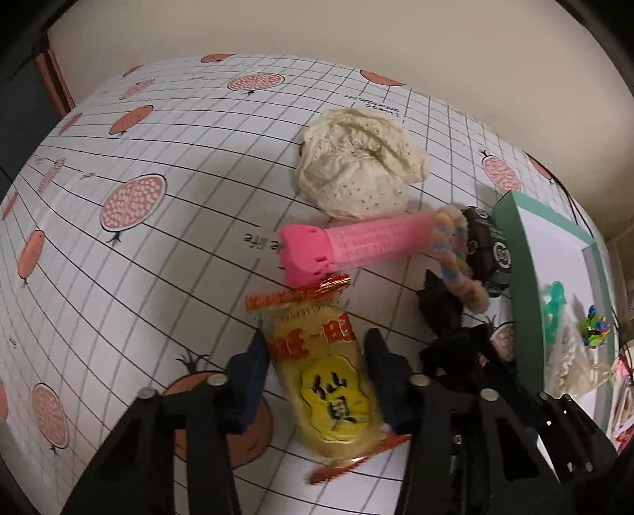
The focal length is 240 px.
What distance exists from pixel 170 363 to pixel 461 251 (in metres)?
0.200

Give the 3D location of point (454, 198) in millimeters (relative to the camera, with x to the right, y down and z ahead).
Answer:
(119, -63, 178)

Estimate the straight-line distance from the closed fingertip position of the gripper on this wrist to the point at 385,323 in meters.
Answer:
0.041

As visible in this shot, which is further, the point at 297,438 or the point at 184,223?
the point at 184,223

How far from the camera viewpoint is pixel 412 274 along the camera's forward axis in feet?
0.485

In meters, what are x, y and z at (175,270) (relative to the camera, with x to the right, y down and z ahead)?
(-0.089, -0.001, 0.137)

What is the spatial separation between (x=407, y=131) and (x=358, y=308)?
0.118 meters

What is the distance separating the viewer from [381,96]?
23.6 cm

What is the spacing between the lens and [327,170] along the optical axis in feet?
0.446

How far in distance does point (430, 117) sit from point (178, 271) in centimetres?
30.9

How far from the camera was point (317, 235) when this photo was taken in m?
0.121

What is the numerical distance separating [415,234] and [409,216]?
0.042ft

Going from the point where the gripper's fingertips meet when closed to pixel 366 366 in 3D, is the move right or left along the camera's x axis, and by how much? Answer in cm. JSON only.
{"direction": "right", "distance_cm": 2.2}

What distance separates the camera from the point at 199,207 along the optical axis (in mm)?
155

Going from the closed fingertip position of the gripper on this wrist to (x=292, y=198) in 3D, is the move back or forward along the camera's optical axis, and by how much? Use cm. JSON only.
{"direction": "forward", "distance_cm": 3.2}

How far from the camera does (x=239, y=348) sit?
0.124m

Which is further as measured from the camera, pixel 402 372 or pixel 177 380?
pixel 177 380

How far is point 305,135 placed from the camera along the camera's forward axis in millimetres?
154

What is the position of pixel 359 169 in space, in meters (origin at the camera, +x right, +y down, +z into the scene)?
(0.025, -0.060, 0.131)

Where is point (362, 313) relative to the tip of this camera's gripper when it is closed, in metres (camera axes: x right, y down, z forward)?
(0.027, -0.011, 0.006)

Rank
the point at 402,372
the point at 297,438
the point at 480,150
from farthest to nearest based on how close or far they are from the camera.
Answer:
the point at 480,150 > the point at 297,438 > the point at 402,372

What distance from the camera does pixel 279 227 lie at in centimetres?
15.3

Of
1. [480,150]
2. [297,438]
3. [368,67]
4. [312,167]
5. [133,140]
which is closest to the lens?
[297,438]

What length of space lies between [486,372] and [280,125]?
0.252 meters

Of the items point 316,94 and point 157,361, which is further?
point 316,94

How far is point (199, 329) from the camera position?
0.410ft

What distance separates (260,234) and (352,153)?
0.258 feet
